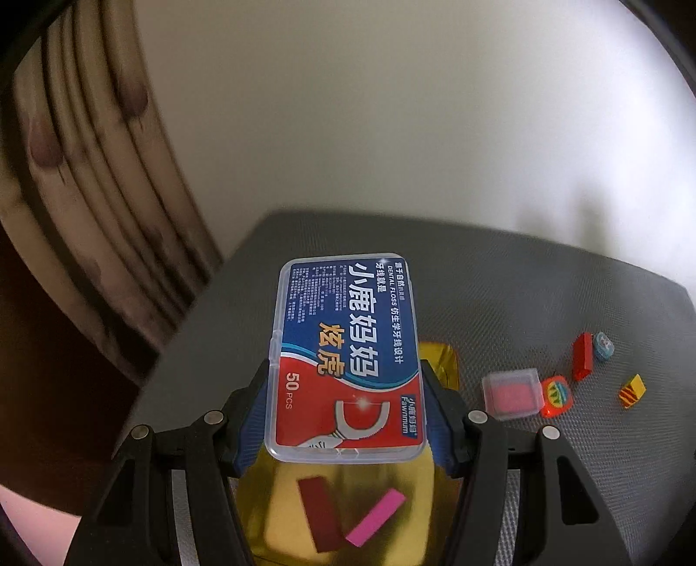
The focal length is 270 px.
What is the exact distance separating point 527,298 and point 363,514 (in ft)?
1.112

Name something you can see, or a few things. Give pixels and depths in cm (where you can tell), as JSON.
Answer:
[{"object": "clear dental floss box", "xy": [346, 348]}, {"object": "gold-lined open box", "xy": [417, 500], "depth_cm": 18.2}]

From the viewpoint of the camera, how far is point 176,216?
59.1cm

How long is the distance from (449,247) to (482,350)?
0.190m

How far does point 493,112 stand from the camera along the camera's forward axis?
0.304 m

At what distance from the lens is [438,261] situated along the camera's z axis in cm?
39.2

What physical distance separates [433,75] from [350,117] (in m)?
0.162

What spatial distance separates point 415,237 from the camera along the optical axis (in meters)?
0.437

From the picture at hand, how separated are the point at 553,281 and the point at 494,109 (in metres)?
0.290

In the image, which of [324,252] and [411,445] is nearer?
[411,445]

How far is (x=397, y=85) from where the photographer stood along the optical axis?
1.057 ft

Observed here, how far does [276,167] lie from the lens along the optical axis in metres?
0.496

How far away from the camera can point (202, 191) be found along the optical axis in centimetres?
59.1

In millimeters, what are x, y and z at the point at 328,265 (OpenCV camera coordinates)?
(-9, -14, 128)

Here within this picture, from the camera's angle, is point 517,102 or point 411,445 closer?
point 411,445

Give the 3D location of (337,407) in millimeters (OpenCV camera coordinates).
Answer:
(-4, 42, 94)

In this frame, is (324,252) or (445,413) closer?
(445,413)

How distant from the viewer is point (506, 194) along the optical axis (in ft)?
1.304
